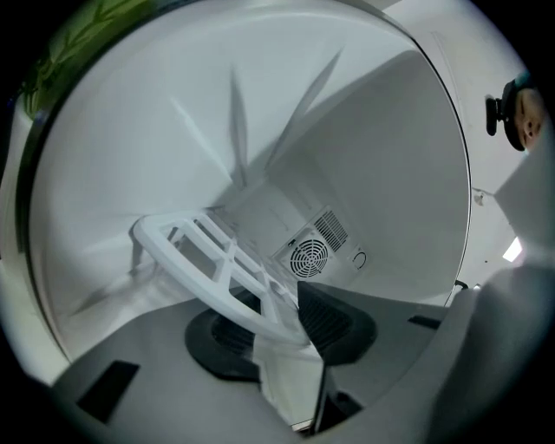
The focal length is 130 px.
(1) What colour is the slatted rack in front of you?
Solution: The slatted rack is white.
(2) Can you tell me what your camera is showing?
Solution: I see the inside of a pale, smooth-walled container or appliance, with a white slatted rack and a round vent grille at the far end, and my gripper at the bottom of the view.
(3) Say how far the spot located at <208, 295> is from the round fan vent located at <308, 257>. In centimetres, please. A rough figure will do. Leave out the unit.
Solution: 22
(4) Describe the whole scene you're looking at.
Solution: My wide-angle view looks into a pale, smooth-walled enclosure with a round vent grille and a slotted panel at its far end. A white slatted rack sits between me and the back, close to the dark pads of my grey gripper. Outside the enclosure there is something green at the upper left, and part of a bright room with what looks like a person at the upper right.
